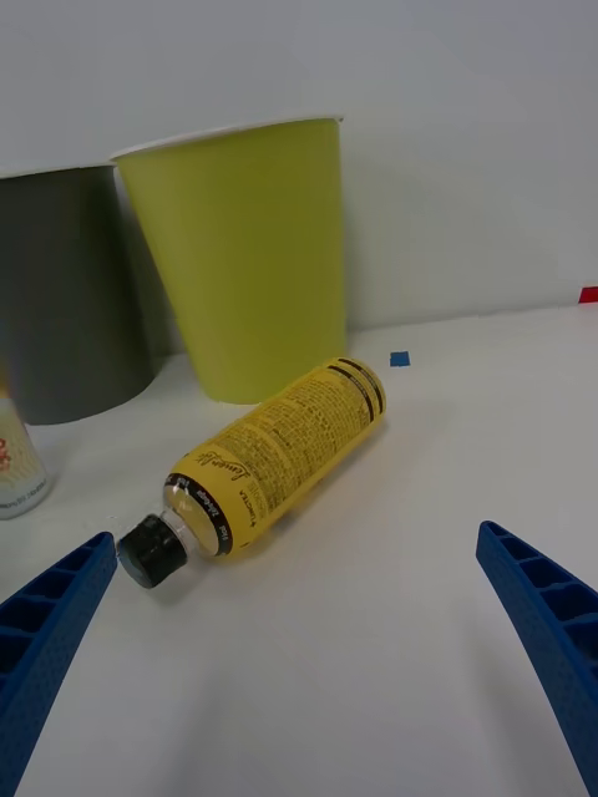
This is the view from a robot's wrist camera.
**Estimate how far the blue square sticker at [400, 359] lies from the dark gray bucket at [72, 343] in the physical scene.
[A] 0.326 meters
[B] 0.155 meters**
[A] 0.326 meters

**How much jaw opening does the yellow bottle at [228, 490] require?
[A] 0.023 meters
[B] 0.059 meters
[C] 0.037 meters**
[B] 0.059 meters

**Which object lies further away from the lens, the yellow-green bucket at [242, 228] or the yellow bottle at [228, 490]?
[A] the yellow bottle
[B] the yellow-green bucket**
[B] the yellow-green bucket

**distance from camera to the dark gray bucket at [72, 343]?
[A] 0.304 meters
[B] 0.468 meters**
[B] 0.468 meters

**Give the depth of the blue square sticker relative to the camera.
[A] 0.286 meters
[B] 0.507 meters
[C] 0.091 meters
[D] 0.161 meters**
[B] 0.507 meters

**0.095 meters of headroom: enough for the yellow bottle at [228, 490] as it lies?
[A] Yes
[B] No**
[A] Yes

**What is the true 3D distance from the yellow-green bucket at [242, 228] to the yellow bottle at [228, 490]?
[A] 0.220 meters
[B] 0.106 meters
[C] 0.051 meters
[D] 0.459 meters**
[A] 0.220 meters

